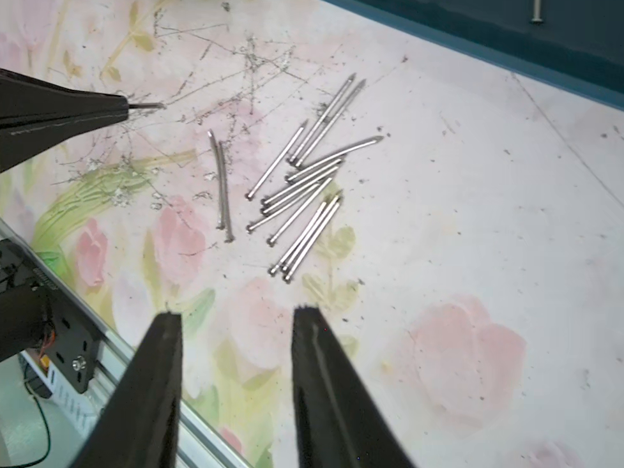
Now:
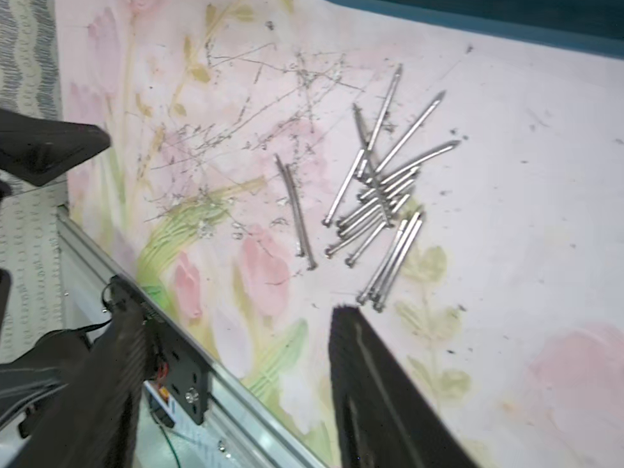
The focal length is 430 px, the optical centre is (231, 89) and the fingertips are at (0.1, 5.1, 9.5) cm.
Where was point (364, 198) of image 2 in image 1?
[291, 179]
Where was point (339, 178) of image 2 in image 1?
[270, 159]
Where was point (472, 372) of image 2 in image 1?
[361, 337]
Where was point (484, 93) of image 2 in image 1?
[410, 99]
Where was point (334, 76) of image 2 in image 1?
[281, 64]
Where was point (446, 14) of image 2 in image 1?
[406, 21]
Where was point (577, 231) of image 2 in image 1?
[463, 221]
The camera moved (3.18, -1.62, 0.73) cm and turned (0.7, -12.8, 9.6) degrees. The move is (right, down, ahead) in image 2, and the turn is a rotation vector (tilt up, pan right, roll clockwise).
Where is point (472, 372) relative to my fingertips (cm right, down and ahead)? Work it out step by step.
In image 1: (361, 337)
Lens distortion: small, but non-square pixels can throw off triangulation
Depth ≈ 24.4 cm
Right of the camera ≈ 13.7 cm
Down from the camera ≈ 15.0 cm
Offset = (right, down, depth) - fingertips = (13.7, 15.0, 24.4) - (0.1, 5.1, 9.5) = (13.6, 9.9, 14.9) cm
Would closing now pinch that exact spot? no
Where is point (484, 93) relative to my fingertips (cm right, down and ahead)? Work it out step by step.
In image 1: (410, 99)
Lens distortion: small
Corrected for the turn = (410, 99) rotated by (-0.7, 12.8, -9.6) degrees = (536, 63)
Disparity in x = 536 - 484 = 52 px
Pixels from centre = 536 - 231 = 305 px
Depth = (focal length * move right - pixels from centre * move ahead) / disparity = (430 * 3.18 - 305 * 0.73) / 52 = (1367.4 - 222.65) / 52 = 1144.75 / 52 = 22.0 cm
Right of the camera = (x - centre x) * depth / focal length = (484 - 231) * 22.0 / 430 = 12.9 cm
Down from the camera = (y - centre y) * depth / focal length = (93 - 89) * 22.0 / 430 = 0.2 cm
Offset = (right, down, depth) - fingertips = (12.9, 0.2, 22.0) - (0.1, 5.1, 9.5) = (12.8, -4.9, 12.5) cm
Would closing now pinch that exact spot? no
